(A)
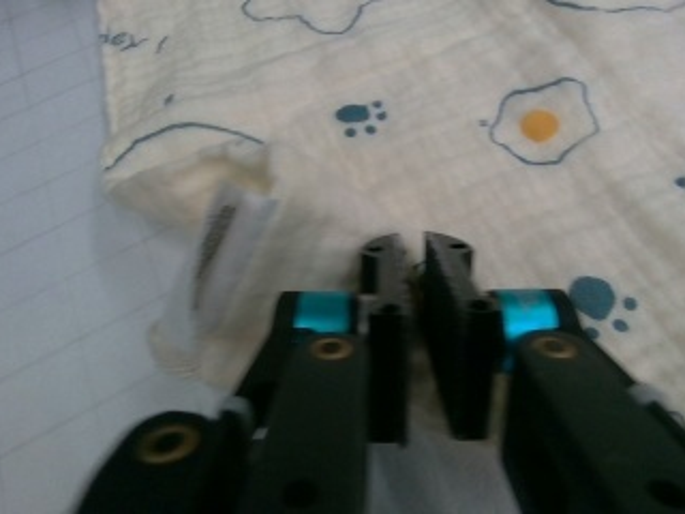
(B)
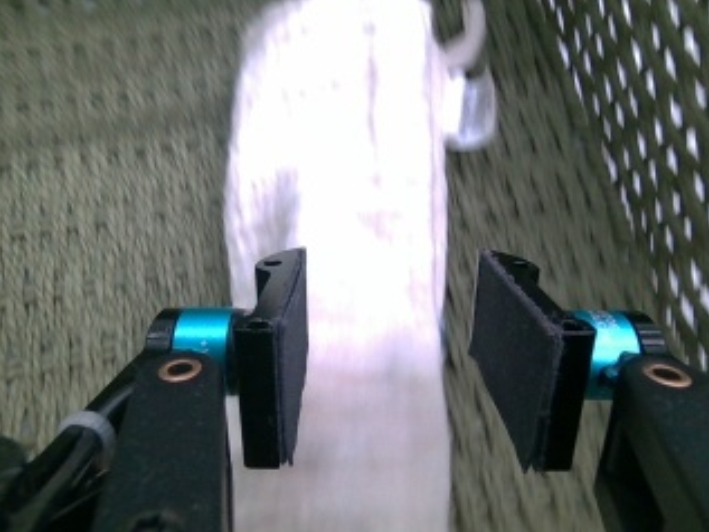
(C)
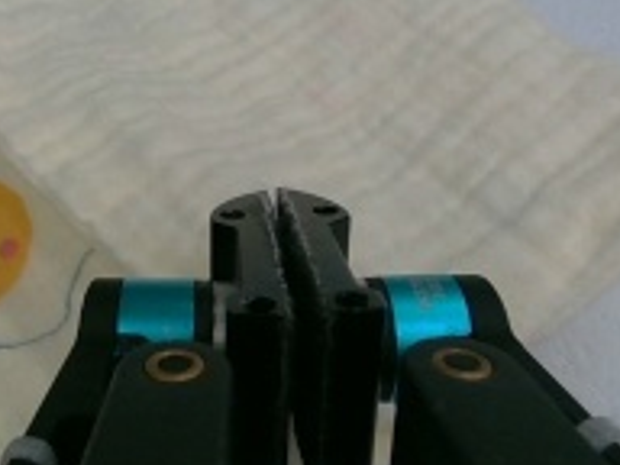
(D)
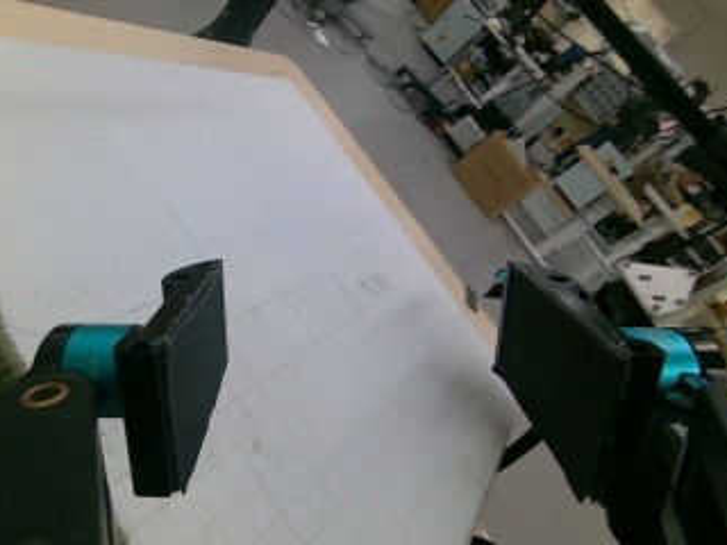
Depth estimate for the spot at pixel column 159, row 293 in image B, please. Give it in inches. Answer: The spot at pixel column 159, row 293 in image B appears at a camera distance of 6.6 inches.
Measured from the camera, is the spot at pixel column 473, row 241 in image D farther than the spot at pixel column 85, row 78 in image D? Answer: yes
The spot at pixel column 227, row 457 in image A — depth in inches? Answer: From the lens, the spot at pixel column 227, row 457 in image A is about 2.2 inches away.
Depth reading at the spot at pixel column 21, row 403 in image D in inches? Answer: Along the camera's viewing axis, the spot at pixel column 21, row 403 in image D is 2.3 inches out.
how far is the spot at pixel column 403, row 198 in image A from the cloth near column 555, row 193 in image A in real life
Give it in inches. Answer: In the real scene, the cloth near column 555, row 193 in image A and the spot at pixel column 403, row 198 in image A are separated by 1.6 inches, point to point.
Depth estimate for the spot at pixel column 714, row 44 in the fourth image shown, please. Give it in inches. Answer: The camera depth at the spot at pixel column 714, row 44 in the fourth image shown is 164.3 inches.
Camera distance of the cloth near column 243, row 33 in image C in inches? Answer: The cloth near column 243, row 33 in image C lies at roughly 7.5 inches from the camera.
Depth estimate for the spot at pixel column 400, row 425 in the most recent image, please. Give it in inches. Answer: The camera's distance to the spot at pixel column 400, row 425 in the most recent image comes out to 16.5 inches.
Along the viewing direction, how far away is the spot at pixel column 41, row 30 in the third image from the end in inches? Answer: The camera depth at the spot at pixel column 41, row 30 in the third image from the end is 8.0 inches.
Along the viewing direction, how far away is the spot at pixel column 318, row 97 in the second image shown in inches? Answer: The camera's distance to the spot at pixel column 318, row 97 in the second image shown comes out to 7.5 inches.
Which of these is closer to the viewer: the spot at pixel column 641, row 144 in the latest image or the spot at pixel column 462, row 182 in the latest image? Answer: Of the spot at pixel column 641, row 144 in the latest image and the spot at pixel column 462, row 182 in the latest image, the shallower in depth is the spot at pixel column 462, row 182 in the latest image.
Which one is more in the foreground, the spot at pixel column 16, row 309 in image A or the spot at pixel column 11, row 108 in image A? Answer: In the comparison between the spot at pixel column 16, row 309 in image A and the spot at pixel column 11, row 108 in image A, the closer to the camera is the spot at pixel column 16, row 309 in image A.
